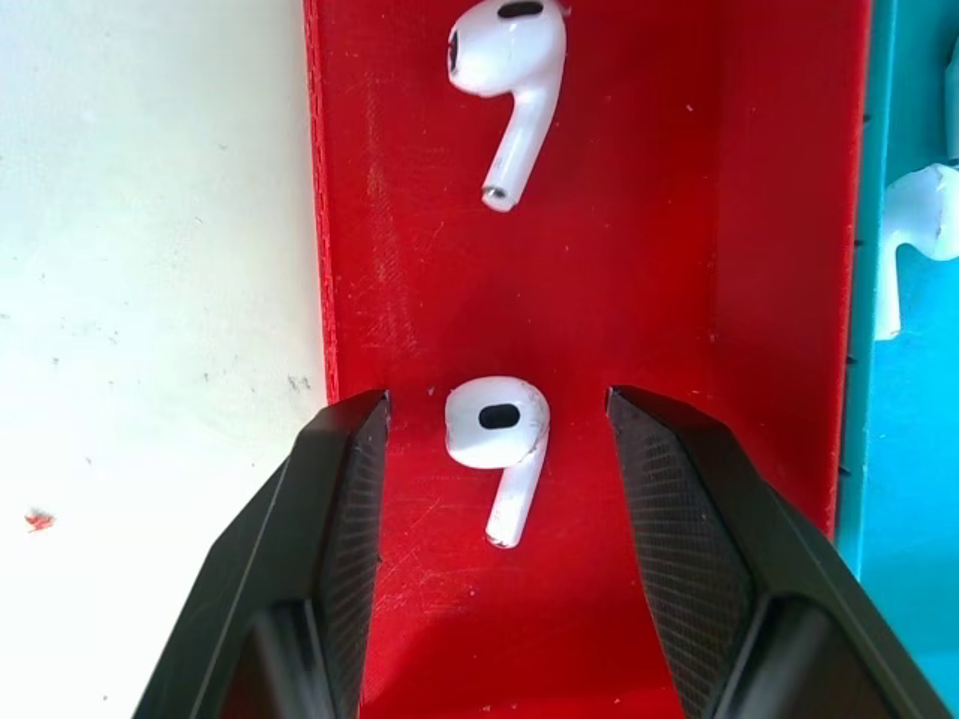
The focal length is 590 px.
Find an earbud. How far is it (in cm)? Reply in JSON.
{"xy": [498, 415], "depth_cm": 11.2}
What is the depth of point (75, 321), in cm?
11.9
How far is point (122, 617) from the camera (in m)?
0.13
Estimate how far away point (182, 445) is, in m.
0.12
